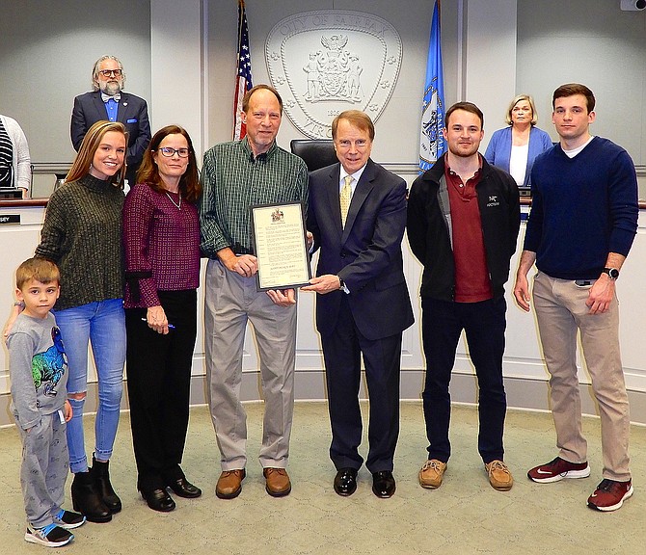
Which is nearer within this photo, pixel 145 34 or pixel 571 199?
pixel 571 199

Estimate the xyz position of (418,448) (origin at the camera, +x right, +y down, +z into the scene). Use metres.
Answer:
(0.48, 0.86, 3.89)

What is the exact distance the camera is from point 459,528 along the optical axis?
296cm

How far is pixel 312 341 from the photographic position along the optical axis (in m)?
4.71

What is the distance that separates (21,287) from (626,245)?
2.26 m

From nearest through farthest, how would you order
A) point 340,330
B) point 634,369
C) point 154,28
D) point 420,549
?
point 420,549 → point 340,330 → point 634,369 → point 154,28

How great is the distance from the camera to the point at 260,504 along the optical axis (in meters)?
3.19

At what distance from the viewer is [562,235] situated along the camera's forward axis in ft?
10.4

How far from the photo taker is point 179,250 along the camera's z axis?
3045mm

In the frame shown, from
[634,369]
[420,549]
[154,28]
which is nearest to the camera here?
[420,549]

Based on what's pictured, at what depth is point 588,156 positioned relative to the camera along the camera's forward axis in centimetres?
311

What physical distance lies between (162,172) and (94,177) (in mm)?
258

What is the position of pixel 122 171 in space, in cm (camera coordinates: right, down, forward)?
(-78, -42, 305)

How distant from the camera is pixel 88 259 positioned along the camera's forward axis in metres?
2.87

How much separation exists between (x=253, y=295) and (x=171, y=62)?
4.56 metres

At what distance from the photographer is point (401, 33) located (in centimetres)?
735

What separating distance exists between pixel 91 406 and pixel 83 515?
61.1 inches

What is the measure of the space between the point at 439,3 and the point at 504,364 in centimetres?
401

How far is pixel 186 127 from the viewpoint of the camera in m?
7.14

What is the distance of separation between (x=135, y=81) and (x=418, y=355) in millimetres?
4295

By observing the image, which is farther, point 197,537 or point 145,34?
point 145,34

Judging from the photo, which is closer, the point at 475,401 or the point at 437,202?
the point at 437,202

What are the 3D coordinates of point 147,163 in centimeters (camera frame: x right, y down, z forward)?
(-69, -45, 304)
